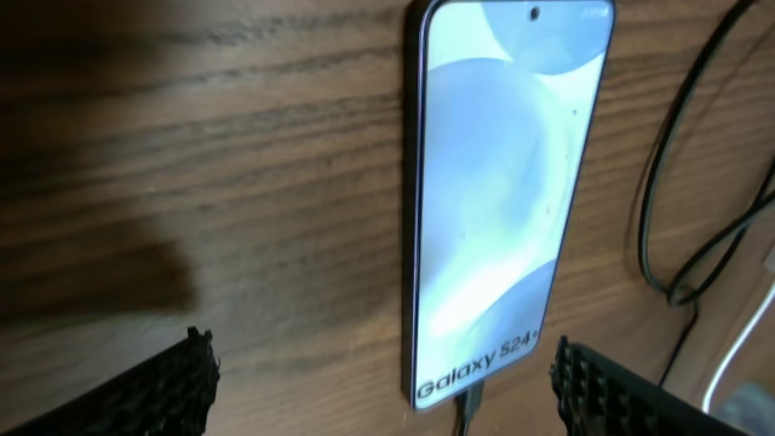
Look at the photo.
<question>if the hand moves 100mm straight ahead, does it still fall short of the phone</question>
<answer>No.</answer>
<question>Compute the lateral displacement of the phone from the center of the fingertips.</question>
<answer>33mm to the right.</answer>
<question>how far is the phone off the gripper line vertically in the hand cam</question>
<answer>65mm up.</answer>
